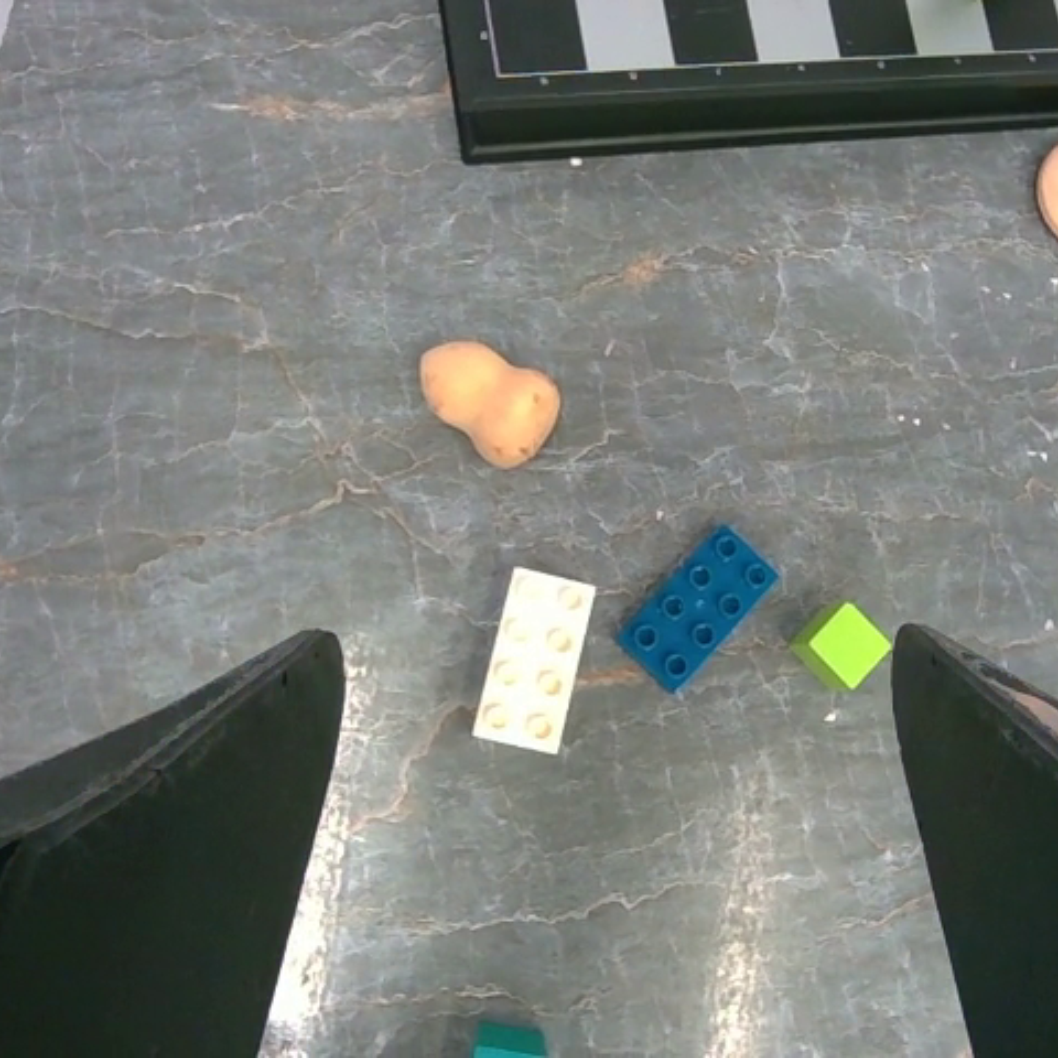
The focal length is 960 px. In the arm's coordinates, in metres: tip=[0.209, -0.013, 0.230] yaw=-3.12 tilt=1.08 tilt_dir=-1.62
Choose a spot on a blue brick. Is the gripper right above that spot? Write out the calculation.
Blue brick: pixel (724, 578)
Spot straight below the gripper: (535, 691)
Gap right in the image ≈ 0.074 m
Gap up in the image ≈ 0.044 m
Image right, in the arm's axes = (cos(yaw), sin(yaw)) = (cos(-3.12), sin(-3.12)) = (-1.000, -0.022)
Image up, in the arm's axes = (-sin(yaw), cos(yaw)) = (0.022, -1.000)
Move = gap right * image right + gap up * image up = 0.074 * (-1.000, -0.022) + 0.044 * (0.022, -1.000) = (-0.073, -0.046) m
Target = tip + move = (0.209, -0.013) + (-0.073, -0.046) = (0.136, -0.059) m
Distance to move = sqrt((-0.073)^2 + (-0.046)^2) = 0.086 m
Lined up (within 0.02 m)? 0.086 >= 0.02, so no
